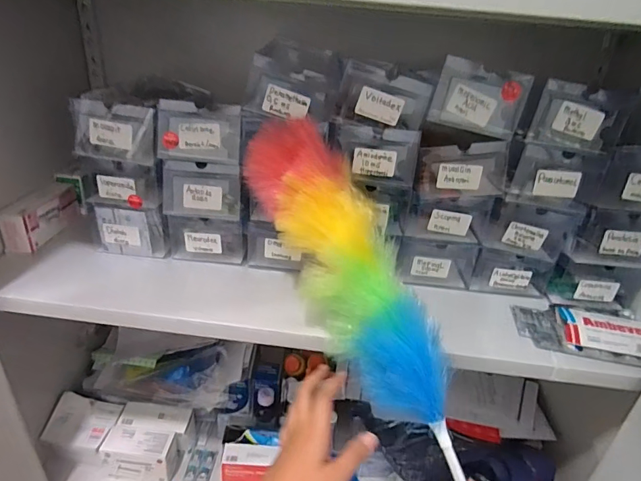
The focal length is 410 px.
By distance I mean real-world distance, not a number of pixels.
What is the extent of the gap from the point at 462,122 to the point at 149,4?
57.2 centimetres

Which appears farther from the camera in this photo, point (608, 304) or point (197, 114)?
point (608, 304)

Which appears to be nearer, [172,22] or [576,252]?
[576,252]

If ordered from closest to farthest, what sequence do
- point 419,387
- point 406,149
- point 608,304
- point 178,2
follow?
1. point 419,387
2. point 406,149
3. point 608,304
4. point 178,2

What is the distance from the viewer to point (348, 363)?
1.429ft

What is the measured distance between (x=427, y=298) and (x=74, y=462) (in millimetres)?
612

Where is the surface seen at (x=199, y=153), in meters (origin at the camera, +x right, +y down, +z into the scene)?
(-0.145, -0.104, 0.495)

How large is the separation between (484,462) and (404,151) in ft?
1.68

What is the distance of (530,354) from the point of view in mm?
483

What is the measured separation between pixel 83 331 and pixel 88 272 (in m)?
0.25

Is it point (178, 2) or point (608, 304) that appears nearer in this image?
point (608, 304)

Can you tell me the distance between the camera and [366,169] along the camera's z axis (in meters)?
0.49

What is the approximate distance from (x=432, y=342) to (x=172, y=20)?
691 mm

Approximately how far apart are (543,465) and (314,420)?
44.5cm

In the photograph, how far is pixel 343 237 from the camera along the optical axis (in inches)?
16.79

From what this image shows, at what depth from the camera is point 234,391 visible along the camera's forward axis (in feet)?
2.44

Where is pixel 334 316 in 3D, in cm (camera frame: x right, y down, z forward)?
(1.5, 8.3, 45.0)

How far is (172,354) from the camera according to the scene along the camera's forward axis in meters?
0.74

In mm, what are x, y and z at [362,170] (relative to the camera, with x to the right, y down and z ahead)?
(48, -83, 489)

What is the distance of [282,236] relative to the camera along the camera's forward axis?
46.5cm

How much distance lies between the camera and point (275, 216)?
46.6 centimetres

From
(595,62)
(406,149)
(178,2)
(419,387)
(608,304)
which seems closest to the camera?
(419,387)

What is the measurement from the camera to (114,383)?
2.348 feet
